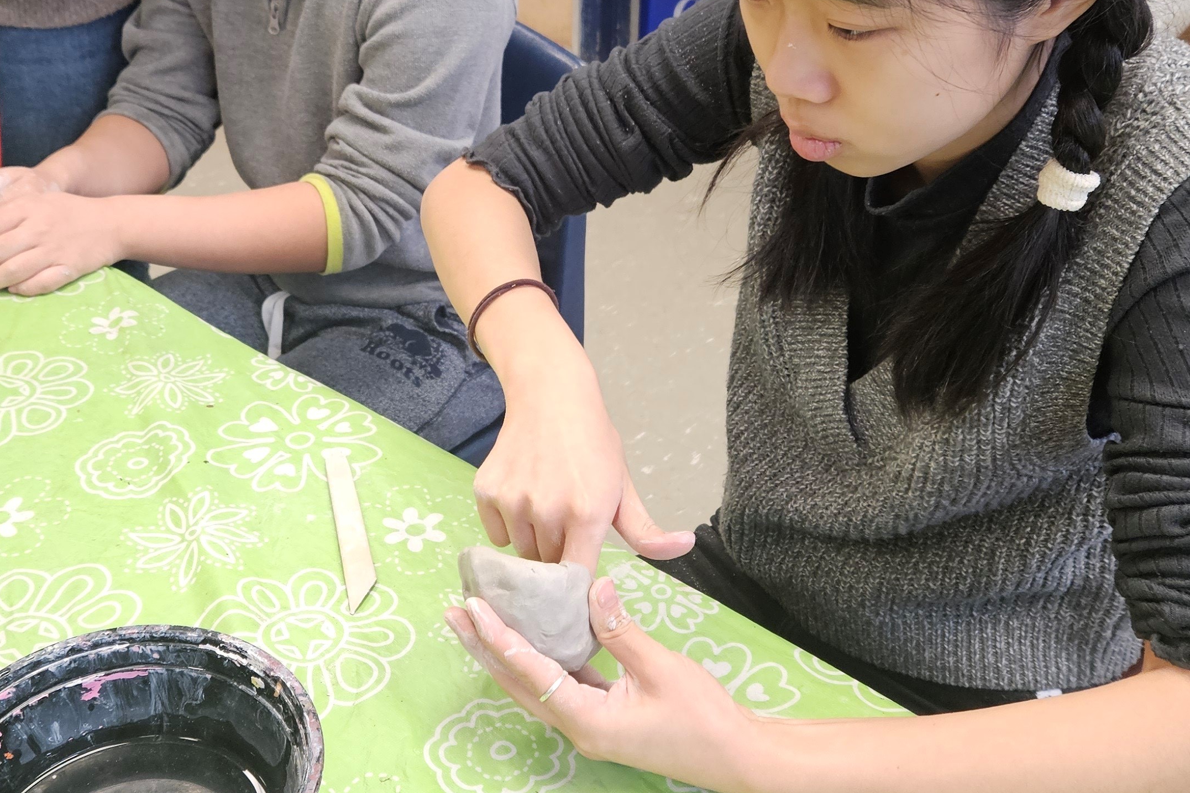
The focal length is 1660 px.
* **camera range to the lump of gray clay at (536, 600):** 67.5 cm
